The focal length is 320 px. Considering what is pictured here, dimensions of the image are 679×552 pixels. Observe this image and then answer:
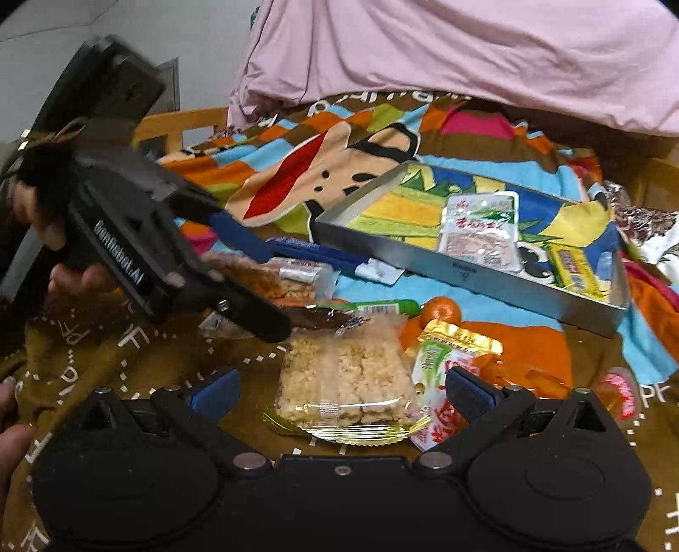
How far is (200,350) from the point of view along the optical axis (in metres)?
0.20

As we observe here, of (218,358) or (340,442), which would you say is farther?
(218,358)

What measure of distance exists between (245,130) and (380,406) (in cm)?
79.6

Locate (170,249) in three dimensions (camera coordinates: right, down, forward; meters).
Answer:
(-0.073, -0.018, 0.119)

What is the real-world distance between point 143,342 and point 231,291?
117mm

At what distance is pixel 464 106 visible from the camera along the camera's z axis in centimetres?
56.2

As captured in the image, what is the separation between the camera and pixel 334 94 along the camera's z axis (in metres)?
0.73

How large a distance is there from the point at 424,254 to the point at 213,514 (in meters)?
0.29

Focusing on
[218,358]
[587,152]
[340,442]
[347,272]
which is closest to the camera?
[340,442]

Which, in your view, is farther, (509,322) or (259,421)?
(509,322)

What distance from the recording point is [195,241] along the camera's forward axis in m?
0.34

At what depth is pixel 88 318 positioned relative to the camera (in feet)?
0.73

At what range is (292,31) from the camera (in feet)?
2.44

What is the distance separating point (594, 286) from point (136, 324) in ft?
1.39

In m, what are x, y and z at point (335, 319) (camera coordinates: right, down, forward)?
(-0.005, 0.018, 0.211)

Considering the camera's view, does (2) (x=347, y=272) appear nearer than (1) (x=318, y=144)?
Yes

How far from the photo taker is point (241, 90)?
769 mm

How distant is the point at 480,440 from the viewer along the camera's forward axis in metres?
0.06

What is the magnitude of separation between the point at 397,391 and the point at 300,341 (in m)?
0.08

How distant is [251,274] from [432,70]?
0.65 metres

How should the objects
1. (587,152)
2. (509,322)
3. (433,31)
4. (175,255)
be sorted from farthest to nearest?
(433,31) → (587,152) → (509,322) → (175,255)

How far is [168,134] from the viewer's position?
0.63m

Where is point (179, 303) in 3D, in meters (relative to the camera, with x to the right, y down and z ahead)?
(-0.062, 0.004, 0.108)
